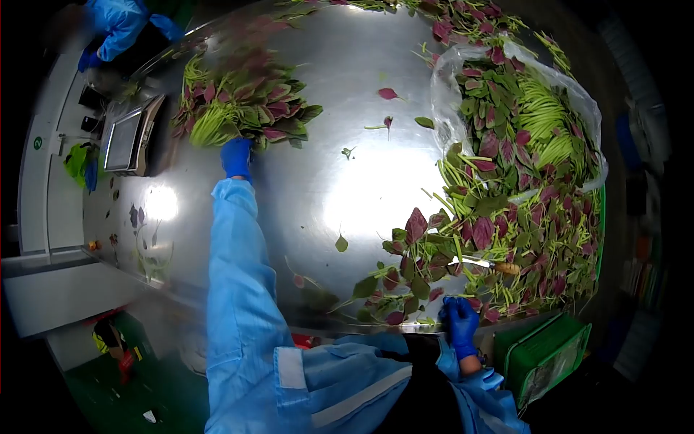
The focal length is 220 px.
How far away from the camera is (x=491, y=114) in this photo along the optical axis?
373 millimetres

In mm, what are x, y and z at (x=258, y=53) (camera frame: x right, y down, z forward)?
(-203, -398, 429)

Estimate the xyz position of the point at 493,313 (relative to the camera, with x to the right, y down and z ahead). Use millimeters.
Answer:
(402, 265, 432)

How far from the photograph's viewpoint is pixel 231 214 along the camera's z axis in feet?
1.196

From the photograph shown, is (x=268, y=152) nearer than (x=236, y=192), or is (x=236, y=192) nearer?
(x=236, y=192)

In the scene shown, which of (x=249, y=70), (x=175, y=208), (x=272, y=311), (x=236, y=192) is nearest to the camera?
(x=272, y=311)

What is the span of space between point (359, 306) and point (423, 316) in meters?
0.164

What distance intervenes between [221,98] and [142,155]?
1.480 feet

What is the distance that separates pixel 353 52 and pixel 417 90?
0.691 feet

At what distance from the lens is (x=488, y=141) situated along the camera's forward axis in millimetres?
403

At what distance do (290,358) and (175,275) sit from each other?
660mm

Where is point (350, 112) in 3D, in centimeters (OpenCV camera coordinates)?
(2.8, -24.3, 50.4)

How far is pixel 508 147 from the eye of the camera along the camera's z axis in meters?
0.387

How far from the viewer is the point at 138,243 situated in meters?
0.638

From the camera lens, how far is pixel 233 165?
1.410 ft

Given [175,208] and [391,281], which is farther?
[175,208]

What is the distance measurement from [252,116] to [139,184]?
65.6 centimetres

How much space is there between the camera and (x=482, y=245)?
424 mm

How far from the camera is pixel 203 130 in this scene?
501 mm

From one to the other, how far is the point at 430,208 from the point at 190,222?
678 millimetres

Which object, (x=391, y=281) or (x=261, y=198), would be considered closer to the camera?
(x=391, y=281)

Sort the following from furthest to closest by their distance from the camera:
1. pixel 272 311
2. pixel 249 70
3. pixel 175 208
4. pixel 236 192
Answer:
pixel 175 208, pixel 249 70, pixel 236 192, pixel 272 311

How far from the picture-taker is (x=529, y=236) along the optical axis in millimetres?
420
